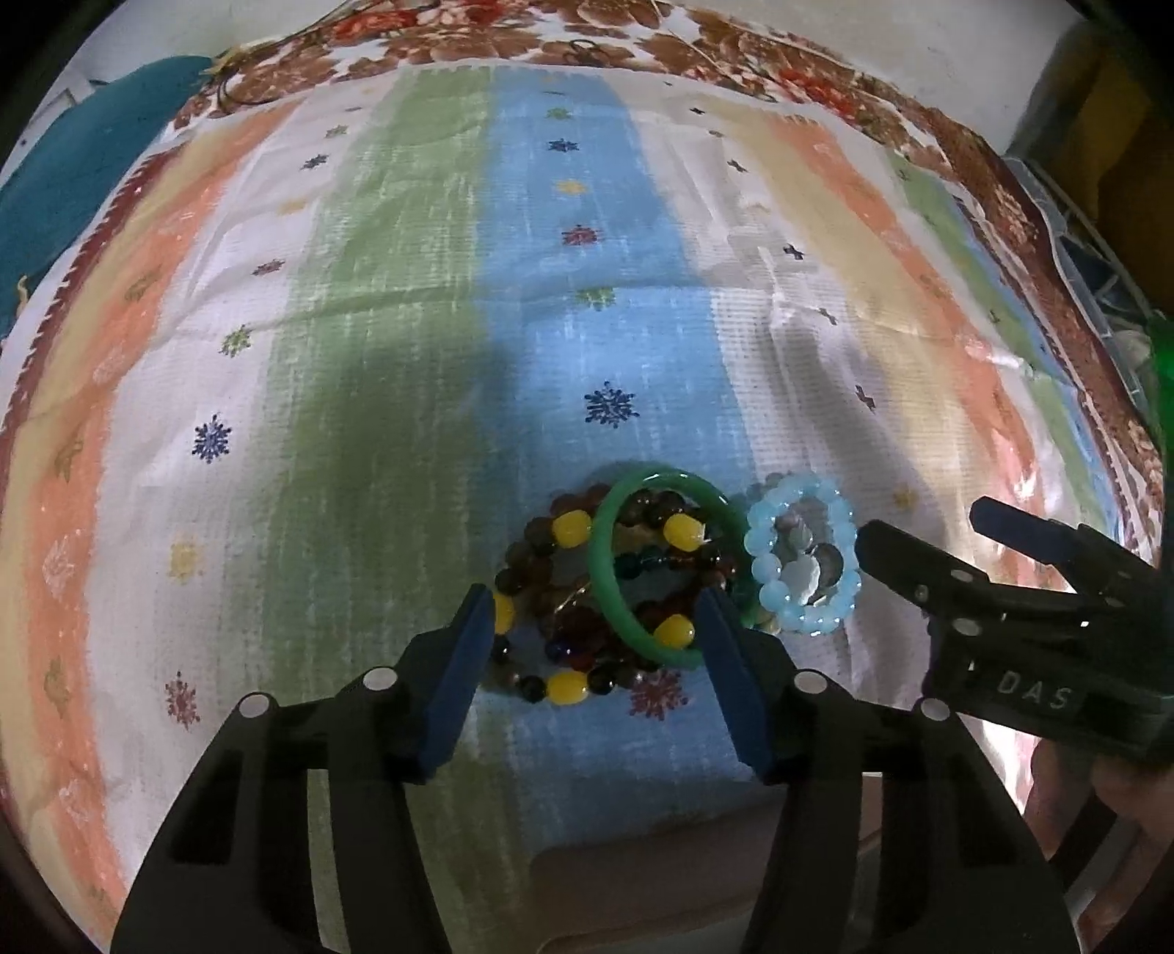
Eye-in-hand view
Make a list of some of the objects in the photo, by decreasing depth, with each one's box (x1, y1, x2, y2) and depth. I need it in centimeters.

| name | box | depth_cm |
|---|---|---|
| light blue bead bracelet | [743, 473, 861, 636] | 15.6 |
| brown yellow bead bracelet | [493, 484, 736, 704] | 14.9 |
| green bangle | [588, 465, 750, 669] | 13.6 |

